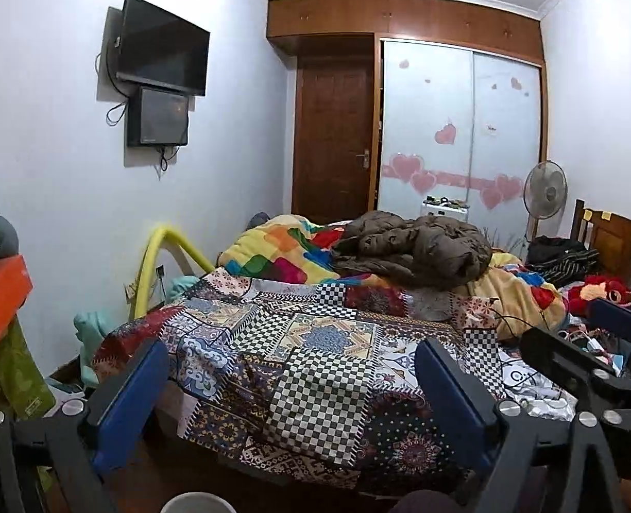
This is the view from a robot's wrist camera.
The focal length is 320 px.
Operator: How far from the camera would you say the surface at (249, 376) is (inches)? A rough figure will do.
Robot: 25 in
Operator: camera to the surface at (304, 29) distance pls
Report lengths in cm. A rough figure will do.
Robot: 225 cm
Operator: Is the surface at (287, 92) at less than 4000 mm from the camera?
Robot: yes
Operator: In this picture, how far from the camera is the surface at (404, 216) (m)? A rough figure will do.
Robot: 2.56 m
